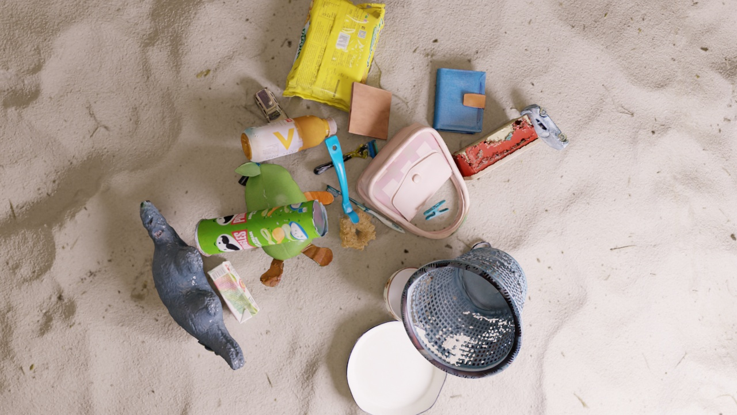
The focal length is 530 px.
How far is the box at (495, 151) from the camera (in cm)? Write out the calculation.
Edges: (459, 169), (533, 126)
Physical size across the view ~ 17.8 cm
Apparent size = sqrt((533 - 459)**2 + (169 - 126)**2) = 86 px
Distance = focal length * physical size / apparent size = 530 * 17.8 / 86 = 109.7 cm
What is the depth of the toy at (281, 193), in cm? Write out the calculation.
Edges: (272, 163), (272, 286)
Physical size across the view ~ 24.3 cm
Apparent size = 286 - 163 = 123 px
Distance = focal length * physical size / apparent size = 530 * 24.3 / 123 = 104.7 cm
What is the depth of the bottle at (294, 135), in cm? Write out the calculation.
Edges: (242, 148), (336, 124)
Physical size across the view ~ 19.3 cm
Apparent size = sqrt((336 - 242)**2 + (148 - 124)**2) = 97 px
Distance = focal length * physical size / apparent size = 530 * 19.3 / 97 = 105.5 cm
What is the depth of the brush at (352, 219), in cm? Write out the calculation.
Edges: (336, 135), (355, 248)
Physical size across the view ~ 22.4 cm
Apparent size = sqrt((355 - 336)**2 + (248 - 135)**2) = 115 px
Distance = focal length * physical size / apparent size = 530 * 22.4 / 115 = 103.2 cm
